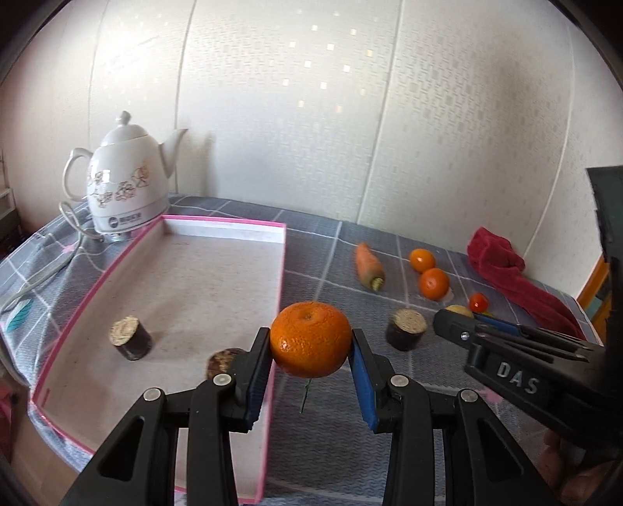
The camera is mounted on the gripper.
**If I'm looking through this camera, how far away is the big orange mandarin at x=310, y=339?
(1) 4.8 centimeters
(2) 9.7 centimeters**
2

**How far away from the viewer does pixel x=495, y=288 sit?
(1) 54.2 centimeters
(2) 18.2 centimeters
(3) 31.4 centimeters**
3

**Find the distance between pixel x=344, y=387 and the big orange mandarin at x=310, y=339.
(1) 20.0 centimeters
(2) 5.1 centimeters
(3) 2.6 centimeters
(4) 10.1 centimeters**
4

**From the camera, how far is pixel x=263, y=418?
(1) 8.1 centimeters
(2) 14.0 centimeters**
2

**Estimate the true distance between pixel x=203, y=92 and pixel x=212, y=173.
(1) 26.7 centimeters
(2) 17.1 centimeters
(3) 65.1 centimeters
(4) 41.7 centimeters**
2

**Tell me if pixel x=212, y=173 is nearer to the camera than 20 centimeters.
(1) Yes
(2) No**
2

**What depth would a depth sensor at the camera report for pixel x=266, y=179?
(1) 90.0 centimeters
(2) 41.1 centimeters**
2

